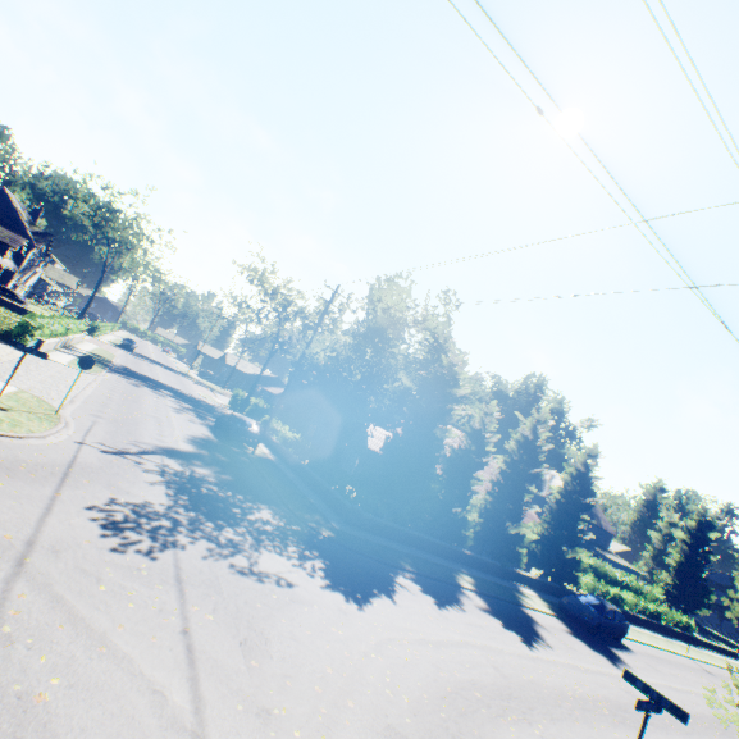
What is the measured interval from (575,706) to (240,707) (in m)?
10.8

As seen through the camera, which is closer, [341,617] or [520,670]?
[341,617]

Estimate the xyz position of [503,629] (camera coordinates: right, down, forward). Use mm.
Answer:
(4999, 9699, 15640)

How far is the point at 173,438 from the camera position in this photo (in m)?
19.7

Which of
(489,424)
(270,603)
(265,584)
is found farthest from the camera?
(489,424)

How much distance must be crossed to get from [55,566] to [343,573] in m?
8.34

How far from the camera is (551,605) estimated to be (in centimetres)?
2407

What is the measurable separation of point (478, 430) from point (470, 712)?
54.8 ft

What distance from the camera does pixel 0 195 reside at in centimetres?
4535

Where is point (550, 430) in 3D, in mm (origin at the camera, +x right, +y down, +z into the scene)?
(33451, 11400, 77147)

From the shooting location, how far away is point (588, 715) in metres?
11.8

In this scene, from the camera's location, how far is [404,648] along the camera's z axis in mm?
10191

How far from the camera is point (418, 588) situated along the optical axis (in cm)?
1548

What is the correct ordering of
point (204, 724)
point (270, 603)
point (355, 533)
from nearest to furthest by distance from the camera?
point (204, 724) → point (270, 603) → point (355, 533)

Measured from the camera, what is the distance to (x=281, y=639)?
26.5 feet

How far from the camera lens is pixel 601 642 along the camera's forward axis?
70.5 ft

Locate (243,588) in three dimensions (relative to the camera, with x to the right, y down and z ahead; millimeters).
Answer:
(-2831, 4921, 9271)

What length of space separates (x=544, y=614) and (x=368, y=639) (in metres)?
16.2

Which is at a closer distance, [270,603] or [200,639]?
[200,639]

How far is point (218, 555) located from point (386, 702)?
5.00 m

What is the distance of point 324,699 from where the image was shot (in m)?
7.00

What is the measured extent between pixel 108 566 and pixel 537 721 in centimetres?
1024

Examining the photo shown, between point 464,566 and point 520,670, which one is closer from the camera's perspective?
point 520,670
